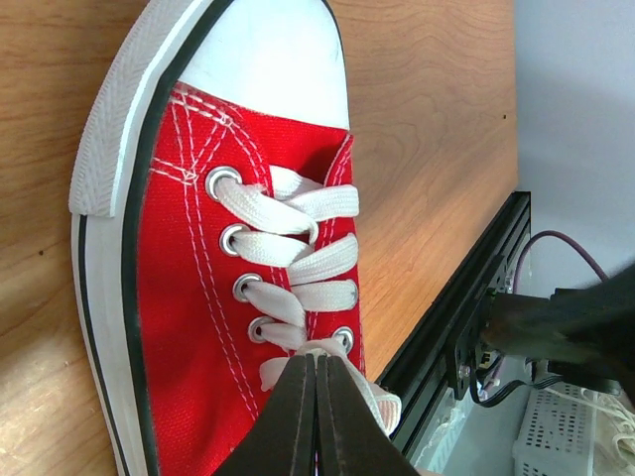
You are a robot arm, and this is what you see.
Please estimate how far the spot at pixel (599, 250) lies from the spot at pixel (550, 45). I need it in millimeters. 323 millimetres.
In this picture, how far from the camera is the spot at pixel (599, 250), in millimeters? 609 millimetres.
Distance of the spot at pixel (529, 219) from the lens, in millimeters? 652 millimetres.
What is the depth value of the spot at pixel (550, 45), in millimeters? 545 millimetres.
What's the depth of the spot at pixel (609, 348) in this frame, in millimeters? 140 millimetres.
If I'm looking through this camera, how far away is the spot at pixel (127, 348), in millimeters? 95 millimetres.
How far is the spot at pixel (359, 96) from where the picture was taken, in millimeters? 220 millimetres.
